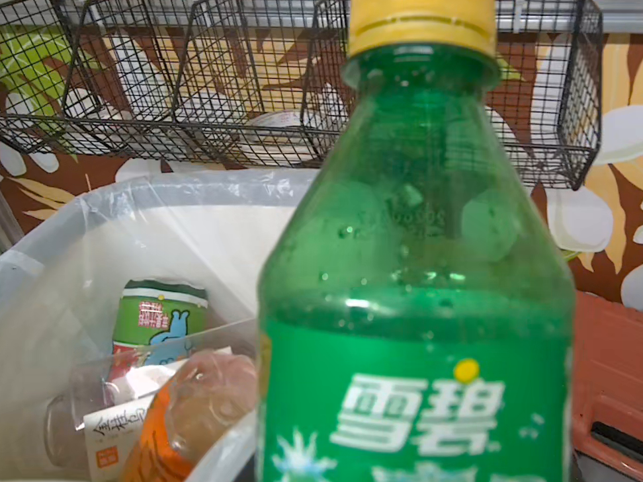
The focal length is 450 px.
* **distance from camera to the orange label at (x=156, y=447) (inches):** 8.7
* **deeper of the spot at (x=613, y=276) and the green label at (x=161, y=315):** spot at (x=613, y=276)
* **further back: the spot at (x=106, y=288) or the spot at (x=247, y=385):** spot at (x=106, y=288)
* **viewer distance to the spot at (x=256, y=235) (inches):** 14.9
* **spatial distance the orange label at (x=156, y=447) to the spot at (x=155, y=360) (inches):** 5.6
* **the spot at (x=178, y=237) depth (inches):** 15.4
